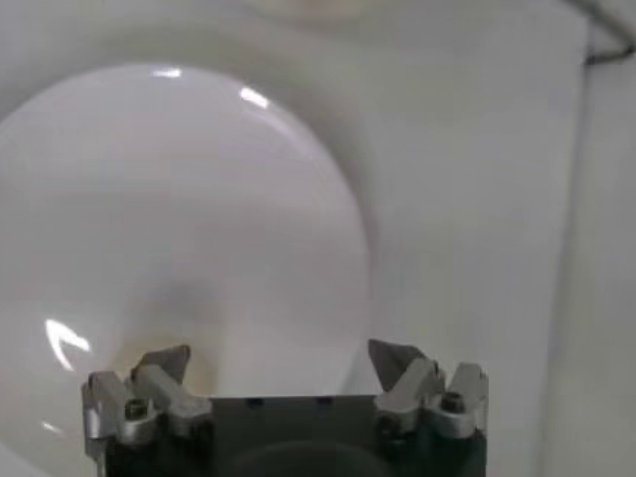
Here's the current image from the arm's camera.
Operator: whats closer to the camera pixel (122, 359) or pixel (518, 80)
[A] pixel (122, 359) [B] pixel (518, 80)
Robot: A
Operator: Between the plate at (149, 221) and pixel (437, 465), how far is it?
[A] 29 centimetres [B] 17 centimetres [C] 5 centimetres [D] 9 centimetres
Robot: A
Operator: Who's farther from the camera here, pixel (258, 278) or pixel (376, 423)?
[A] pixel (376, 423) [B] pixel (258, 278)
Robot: B
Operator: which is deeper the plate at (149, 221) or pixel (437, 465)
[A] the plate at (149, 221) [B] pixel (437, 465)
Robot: A
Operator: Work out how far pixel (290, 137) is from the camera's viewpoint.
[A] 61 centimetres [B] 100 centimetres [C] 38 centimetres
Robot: C
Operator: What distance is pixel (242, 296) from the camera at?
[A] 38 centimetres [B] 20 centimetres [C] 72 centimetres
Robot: A
